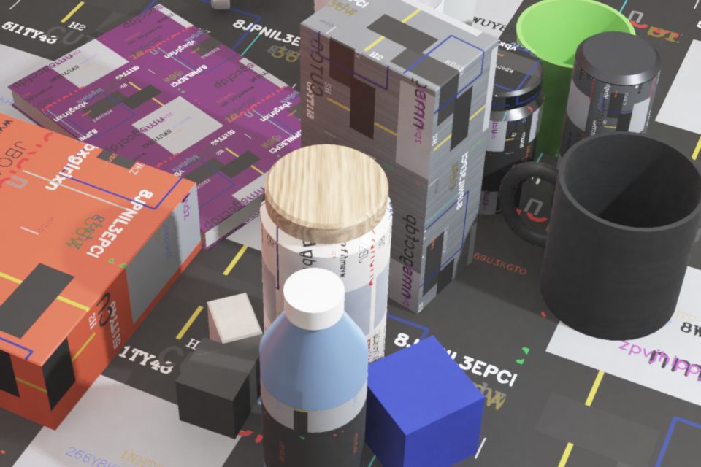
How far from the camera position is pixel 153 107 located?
97.8 centimetres

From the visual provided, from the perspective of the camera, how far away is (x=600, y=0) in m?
1.11

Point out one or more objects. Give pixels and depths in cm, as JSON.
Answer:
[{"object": "mug", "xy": [605, 257], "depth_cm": 80.7}, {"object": "cube", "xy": [421, 408], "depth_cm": 74.8}]

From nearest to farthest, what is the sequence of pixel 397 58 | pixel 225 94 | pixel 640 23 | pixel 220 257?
pixel 397 58 → pixel 220 257 → pixel 225 94 → pixel 640 23

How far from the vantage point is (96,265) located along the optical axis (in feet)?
2.65

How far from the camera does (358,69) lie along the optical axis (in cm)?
77.0

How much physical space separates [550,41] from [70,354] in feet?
1.37

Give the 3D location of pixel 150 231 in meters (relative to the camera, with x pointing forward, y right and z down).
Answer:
(0.830, -0.121, -0.001)

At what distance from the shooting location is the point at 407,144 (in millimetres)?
779

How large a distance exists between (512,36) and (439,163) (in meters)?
0.32

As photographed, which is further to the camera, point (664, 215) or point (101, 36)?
point (101, 36)

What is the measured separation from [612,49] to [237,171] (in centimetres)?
26.3

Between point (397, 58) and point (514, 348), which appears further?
point (514, 348)

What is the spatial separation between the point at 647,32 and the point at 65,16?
46.1cm

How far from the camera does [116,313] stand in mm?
819

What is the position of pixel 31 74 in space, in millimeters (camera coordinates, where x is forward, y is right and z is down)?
(1002, -233, -117)

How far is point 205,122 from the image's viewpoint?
3.173ft

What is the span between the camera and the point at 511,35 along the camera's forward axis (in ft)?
3.54
